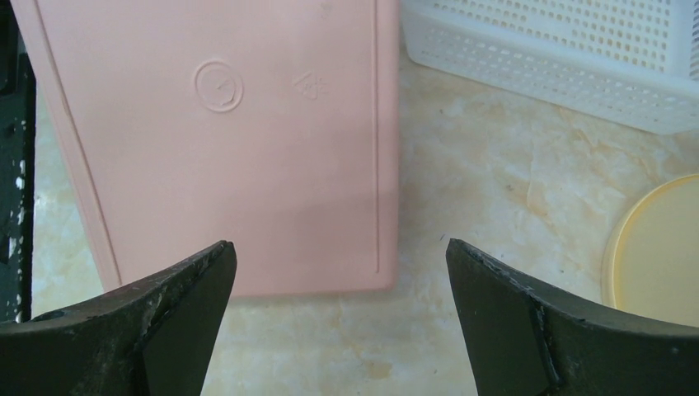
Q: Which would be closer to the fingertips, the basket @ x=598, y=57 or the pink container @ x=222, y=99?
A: The pink container.
